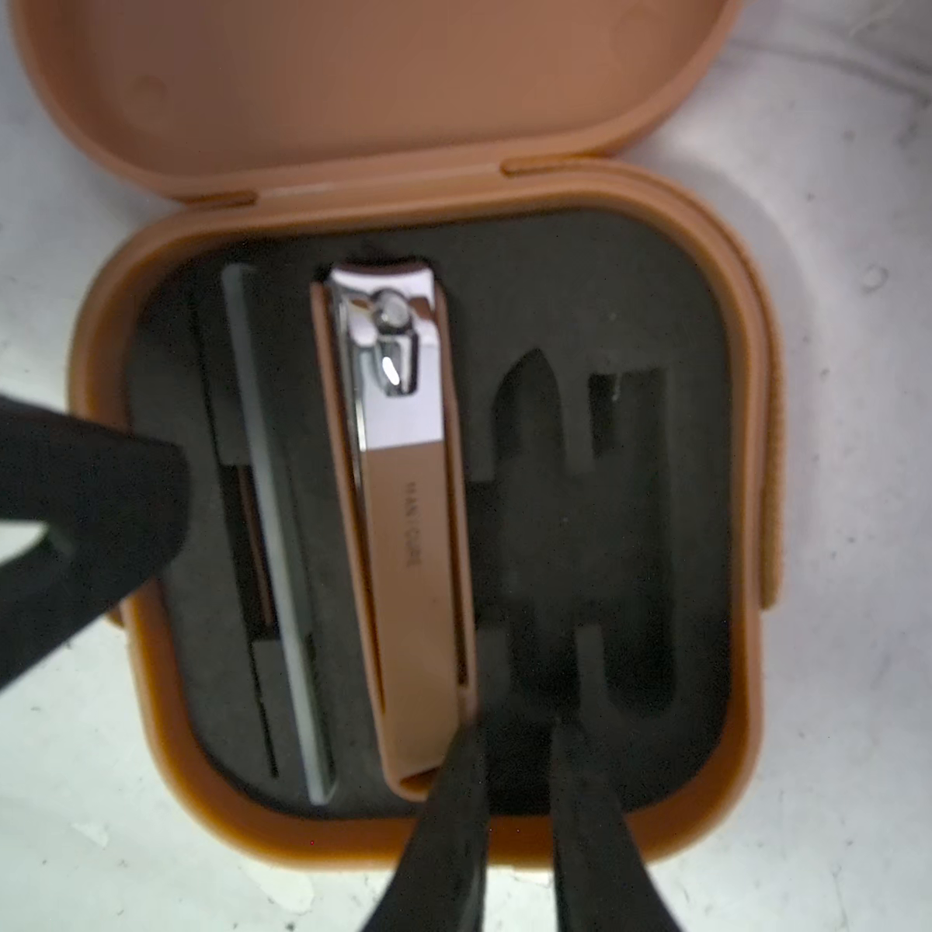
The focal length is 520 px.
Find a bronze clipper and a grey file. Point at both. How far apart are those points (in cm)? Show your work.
Bronze clipper: pixel (415, 526), depth: about 8.3 cm
Grey file: pixel (275, 526), depth: about 8.8 cm
Offset in the image plane: about 2.4 cm
Depth offset = 8.8 - 8.3 = 0.5 cm
Distance = sqrt(offset in the image plane^2 + depth offset^2) = sqrt(2.4^2 + 0.5^2) = 2.5 cm
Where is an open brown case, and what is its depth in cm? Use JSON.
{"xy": [342, 841], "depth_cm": 9.8}
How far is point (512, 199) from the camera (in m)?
0.075
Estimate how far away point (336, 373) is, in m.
0.080
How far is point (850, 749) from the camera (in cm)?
10.4
